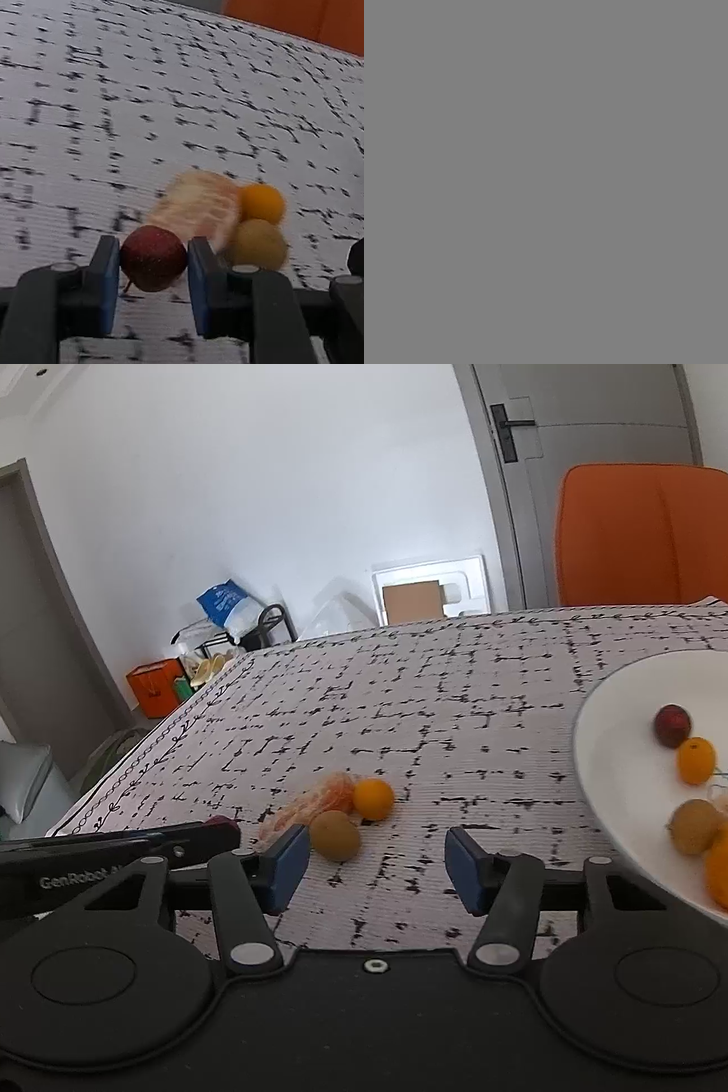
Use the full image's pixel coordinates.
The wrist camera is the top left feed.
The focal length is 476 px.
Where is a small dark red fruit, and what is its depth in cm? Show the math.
Location: (153, 258)
Endpoints: (128, 278), (177, 236)
Span in the image = √((177 − 128)² + (278 − 236)²) = 65 px
Real span ≈ 1.9 cm
Depth = focal length × real span ÷ span in the image = 476 × 1.9 ÷ 65 = 13.9 cm
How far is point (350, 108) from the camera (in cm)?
39.5
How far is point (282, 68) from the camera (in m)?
0.412
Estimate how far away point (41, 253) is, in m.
0.186
